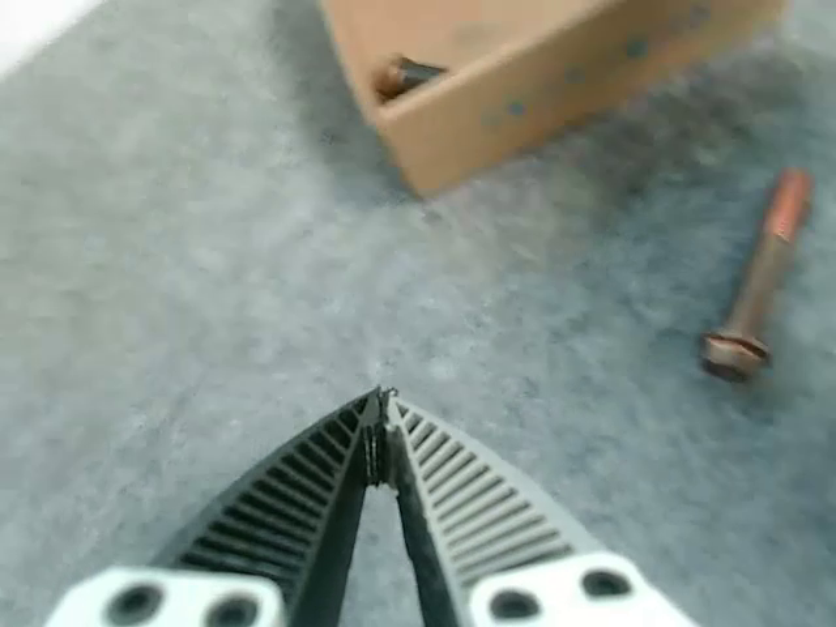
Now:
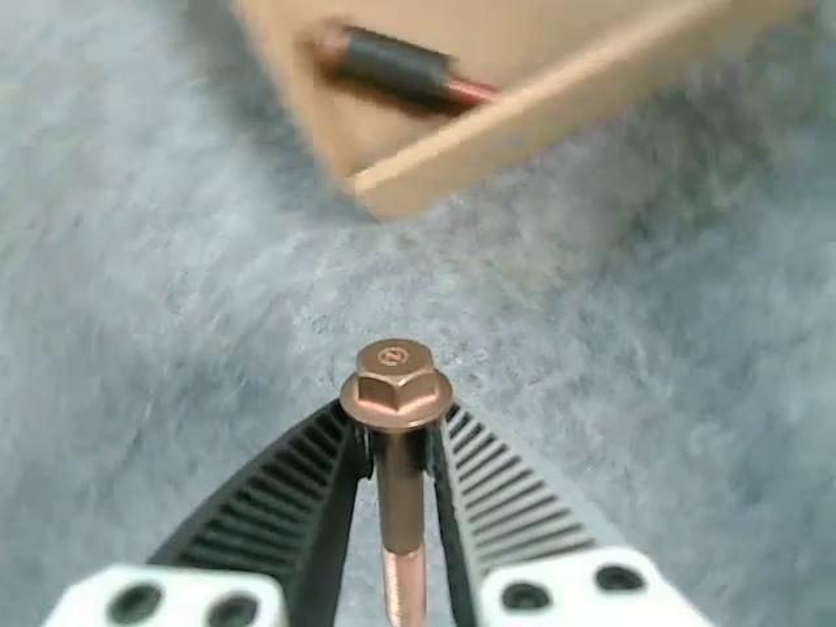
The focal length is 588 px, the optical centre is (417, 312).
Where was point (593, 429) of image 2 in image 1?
[596, 368]
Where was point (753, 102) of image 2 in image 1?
[728, 90]
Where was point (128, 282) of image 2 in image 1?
[215, 265]
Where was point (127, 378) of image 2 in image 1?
[198, 339]
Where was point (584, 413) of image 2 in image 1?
[587, 353]
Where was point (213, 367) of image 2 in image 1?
[267, 327]
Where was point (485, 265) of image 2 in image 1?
[500, 232]
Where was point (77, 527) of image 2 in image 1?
[128, 471]
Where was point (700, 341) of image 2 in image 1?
[697, 283]
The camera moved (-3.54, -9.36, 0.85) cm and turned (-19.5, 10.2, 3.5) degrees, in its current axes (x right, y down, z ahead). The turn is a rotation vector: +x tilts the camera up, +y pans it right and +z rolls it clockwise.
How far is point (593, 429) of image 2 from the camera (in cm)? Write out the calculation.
In image 1: (596, 368)
Lens distortion: small
Without the rotation = (596, 368) rotated by (19.5, -10.2, -3.5) degrees = (486, 158)
Parallax in y = 158 - 429 = -271 px
Pixels from centre = 158 - 312 = -154 px
Depth = (focal length * move down - pixels from centre * move ahead) / parallax = (588 * (-9.36) - (-154) * 0.85) / (-271) = (-5503.68 - (-130.9)) / (-271) = -5372.78 / (-271) = 19.8 cm
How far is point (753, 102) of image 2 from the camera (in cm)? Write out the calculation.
In image 1: (728, 90)
Lens distortion: small
Without the rotation = (728, 90) rotated by (19.5, -10.2, -3.5) degrees = (632, -172)
Parallax in y = -172 - 102 = -274 px
Pixels from centre = -172 - 312 = -484 px
Depth = (focal length * move down - pixels from centre * move ahead) / parallax = (588 * (-9.36) - (-484) * 0.85) / (-274) = (-5503.68 - (-411.4)) / (-274) = -5092.28 / (-274) = 18.6 cm
